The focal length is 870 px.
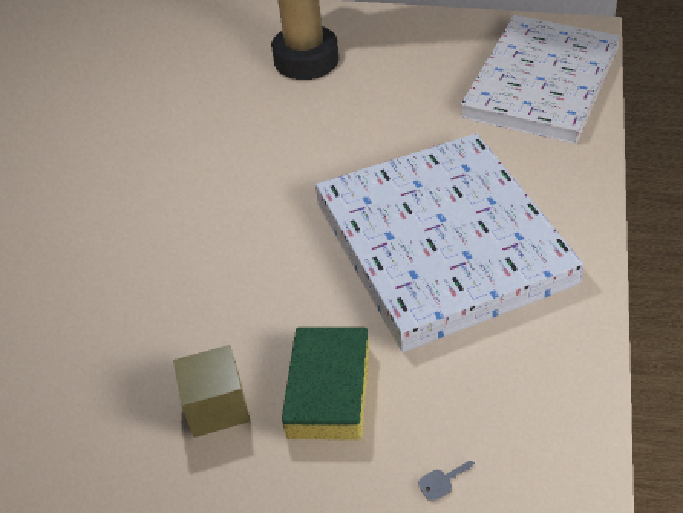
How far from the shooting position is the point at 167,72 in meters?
1.175

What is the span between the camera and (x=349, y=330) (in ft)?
2.657

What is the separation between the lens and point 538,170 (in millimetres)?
985

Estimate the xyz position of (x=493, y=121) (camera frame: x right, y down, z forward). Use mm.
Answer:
(185, -164, 1046)

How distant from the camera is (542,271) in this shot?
2.748ft

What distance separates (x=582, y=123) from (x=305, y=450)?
1.697ft

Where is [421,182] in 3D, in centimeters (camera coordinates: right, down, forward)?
(8.7, -8.0, 94.0)

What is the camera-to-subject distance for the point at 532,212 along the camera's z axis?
89.5 centimetres

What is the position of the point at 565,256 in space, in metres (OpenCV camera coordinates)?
(0.223, 0.000, 0.849)

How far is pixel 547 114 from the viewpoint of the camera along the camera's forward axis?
1022 mm

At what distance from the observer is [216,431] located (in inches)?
30.92

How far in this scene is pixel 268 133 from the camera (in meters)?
1.070

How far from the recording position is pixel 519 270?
0.842 m
